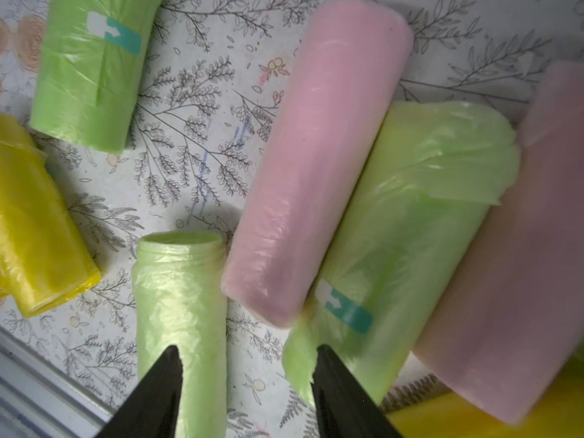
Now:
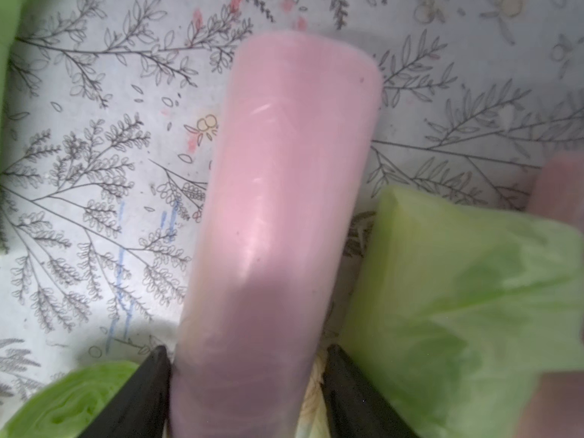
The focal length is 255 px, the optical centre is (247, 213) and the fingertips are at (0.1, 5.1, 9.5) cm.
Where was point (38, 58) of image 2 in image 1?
[170, 18]
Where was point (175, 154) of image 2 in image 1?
[250, 86]
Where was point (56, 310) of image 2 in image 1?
[159, 191]
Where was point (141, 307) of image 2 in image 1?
[213, 195]
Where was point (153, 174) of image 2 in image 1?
[233, 100]
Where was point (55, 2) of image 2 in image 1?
out of view
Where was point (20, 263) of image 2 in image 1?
[141, 157]
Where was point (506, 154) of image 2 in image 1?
[522, 94]
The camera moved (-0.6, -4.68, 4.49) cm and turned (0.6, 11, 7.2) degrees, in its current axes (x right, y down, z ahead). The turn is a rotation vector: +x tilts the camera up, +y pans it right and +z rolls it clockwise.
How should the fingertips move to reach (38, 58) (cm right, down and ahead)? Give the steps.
In image 1: (170, 18)
Lens distortion: small
With the camera's turn undone = (170, 18) rotated by (-0.6, -11, -7.2) degrees = (87, 20)
Shift in x = 87 - 38 = 49 px
Pixels from centre = 87 - 247 = -160 px
Depth = (focal length · move right - pixels from centre · move ahead) / shift = (255 · (-0.6) - (-160) · 4.49) / 49 = (-153 - (-718.4)) / 49 = 565.4 / 49 = 11.5 cm
Right of the camera ≈ -9.5 cm
Down from the camera ≈ -6.5 cm
Offset = (right, down, depth) - fingertips = (-9.5, -6.5, 11.5) - (0.1, 5.1, 9.5) = (-9.6, -11.6, 2.0) cm
If I closed now, would that point be between the fingertips? no
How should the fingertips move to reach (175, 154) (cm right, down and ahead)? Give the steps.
In image 1: (250, 86)
Lens distortion: small, but non-square pixels can throw off triangulation
Depth by eye ≈ 11.4 cm
Right of the camera = (x - centre x) · depth / focal length = (175 - 247) · 11.4 / 255 = -3.2 cm
Down from the camera = (y - centre y) · depth / focal length = (154 - 213) · 11.4 / 255 = -2.6 cm
Offset = (right, down, depth) - fingertips = (-3.2, -2.6, 11.4) - (0.1, 5.1, 9.5) = (-3.3, -7.7, 1.9) cm
If I closed now, would that point be between the fingertips? no
